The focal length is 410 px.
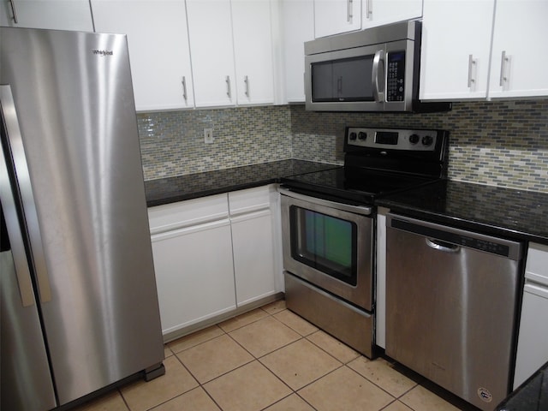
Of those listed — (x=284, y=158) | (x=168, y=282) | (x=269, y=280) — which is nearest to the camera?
(x=168, y=282)

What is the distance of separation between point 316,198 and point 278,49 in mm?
1108

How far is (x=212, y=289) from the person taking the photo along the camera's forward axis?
2.48 m

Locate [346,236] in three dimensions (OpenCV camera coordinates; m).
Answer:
(0.38, 0.17, 2.18)

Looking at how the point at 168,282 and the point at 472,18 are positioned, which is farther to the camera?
the point at 168,282

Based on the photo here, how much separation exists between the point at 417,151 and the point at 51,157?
180cm

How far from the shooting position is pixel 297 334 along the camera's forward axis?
248cm

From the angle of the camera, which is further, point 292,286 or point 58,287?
point 292,286

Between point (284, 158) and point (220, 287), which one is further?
point (284, 158)

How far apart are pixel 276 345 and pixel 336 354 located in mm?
349

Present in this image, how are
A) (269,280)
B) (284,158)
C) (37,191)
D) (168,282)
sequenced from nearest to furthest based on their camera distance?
(37,191) < (168,282) < (269,280) < (284,158)

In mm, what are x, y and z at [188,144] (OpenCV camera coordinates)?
(-568, -408, 2746)

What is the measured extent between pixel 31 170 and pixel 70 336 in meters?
0.74

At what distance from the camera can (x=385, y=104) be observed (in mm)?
2012

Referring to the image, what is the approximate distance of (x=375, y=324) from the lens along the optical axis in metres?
2.14

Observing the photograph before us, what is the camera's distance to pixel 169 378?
7.06 ft

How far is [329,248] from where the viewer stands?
2.32m

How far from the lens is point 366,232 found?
2.03 metres

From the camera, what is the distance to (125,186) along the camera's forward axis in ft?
5.90

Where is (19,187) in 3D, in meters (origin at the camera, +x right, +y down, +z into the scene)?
(-0.94, -0.06, 1.52)

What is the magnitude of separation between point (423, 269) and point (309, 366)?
83 centimetres

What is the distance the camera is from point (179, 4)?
2291 mm

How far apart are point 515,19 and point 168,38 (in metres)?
1.68
